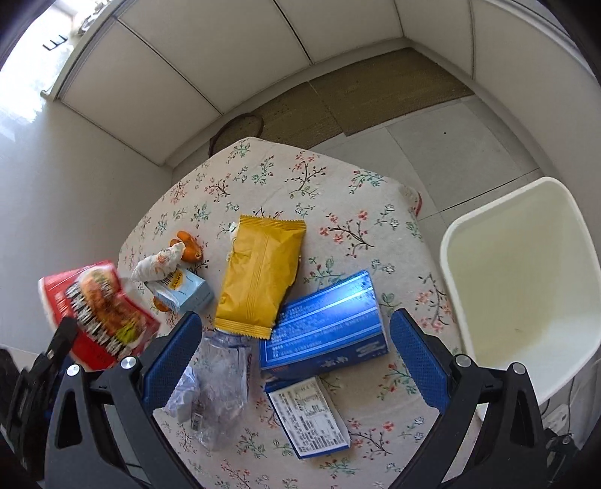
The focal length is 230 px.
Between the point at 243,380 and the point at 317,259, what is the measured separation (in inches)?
6.17

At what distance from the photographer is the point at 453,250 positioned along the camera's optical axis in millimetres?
190

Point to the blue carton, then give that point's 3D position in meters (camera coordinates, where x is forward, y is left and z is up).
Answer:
(323, 327), at (0.173, -0.022, -0.062)

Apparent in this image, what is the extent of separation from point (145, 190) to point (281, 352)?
93.2 cm

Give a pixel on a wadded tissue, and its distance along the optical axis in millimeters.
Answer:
(158, 263), 265 millimeters

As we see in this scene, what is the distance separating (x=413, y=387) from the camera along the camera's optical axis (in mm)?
162

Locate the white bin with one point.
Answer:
[522, 278]

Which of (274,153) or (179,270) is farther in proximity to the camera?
(274,153)

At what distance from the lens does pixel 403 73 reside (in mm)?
571

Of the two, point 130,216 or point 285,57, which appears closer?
point 285,57

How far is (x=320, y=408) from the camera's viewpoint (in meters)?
0.176

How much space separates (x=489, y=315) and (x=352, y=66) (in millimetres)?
936

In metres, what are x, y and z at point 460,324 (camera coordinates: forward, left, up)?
(0.158, -0.146, -0.067)

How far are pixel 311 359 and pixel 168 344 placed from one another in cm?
12.0

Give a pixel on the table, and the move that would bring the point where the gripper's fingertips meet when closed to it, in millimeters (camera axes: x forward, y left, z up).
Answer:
[331,177], offset (149, -43, 126)

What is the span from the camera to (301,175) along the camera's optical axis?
298 mm

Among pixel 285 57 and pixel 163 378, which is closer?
pixel 163 378

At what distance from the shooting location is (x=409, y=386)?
16.4 cm

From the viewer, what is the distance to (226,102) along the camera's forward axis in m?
0.731

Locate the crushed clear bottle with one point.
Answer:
(222, 380)

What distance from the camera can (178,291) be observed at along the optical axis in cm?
26.9

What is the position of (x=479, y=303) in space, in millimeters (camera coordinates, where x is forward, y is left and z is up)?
(174, -185, -55)
